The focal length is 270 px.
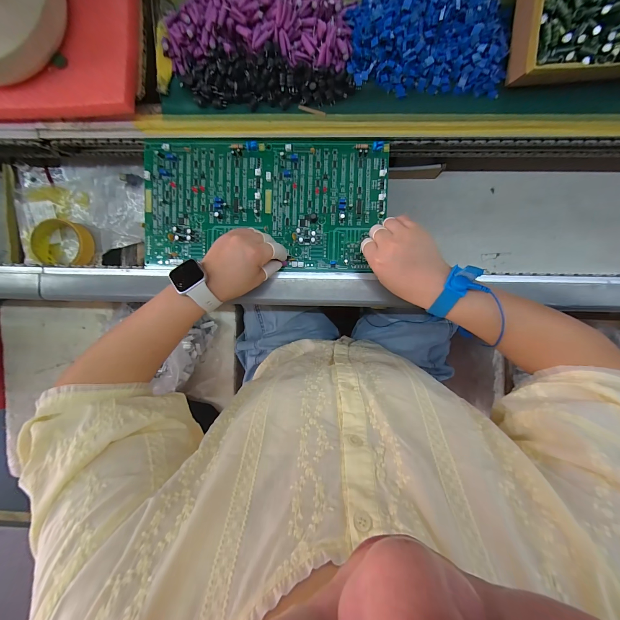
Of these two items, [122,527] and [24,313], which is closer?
[122,527]

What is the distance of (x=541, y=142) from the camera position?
37.8 centimetres

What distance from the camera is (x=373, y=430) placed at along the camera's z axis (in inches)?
9.88

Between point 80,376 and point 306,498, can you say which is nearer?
point 306,498

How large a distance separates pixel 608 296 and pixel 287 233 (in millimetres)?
452

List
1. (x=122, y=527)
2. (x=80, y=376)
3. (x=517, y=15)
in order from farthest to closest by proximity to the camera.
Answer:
(x=517, y=15) → (x=80, y=376) → (x=122, y=527)

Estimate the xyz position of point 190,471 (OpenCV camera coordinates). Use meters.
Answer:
(-0.105, 0.142, 0.235)

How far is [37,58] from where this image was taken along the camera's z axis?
344mm

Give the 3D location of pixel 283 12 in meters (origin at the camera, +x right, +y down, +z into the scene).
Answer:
(-0.033, -0.374, 0.338)

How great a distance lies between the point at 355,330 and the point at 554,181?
1.412 ft

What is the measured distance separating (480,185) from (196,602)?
61.7 centimetres

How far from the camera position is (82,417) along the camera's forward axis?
0.842 feet

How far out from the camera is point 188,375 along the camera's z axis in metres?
0.593

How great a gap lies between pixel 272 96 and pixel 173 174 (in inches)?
7.07

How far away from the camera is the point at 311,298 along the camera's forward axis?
1.267ft

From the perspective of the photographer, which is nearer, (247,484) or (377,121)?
(247,484)

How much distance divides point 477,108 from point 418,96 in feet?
0.269

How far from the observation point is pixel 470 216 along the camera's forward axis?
1.585 feet

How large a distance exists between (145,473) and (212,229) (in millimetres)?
309

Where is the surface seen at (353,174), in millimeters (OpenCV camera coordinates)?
(63, -196, 388)

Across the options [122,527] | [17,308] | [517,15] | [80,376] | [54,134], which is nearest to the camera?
[122,527]

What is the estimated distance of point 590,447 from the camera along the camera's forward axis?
211 millimetres

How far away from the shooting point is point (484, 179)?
0.464 m
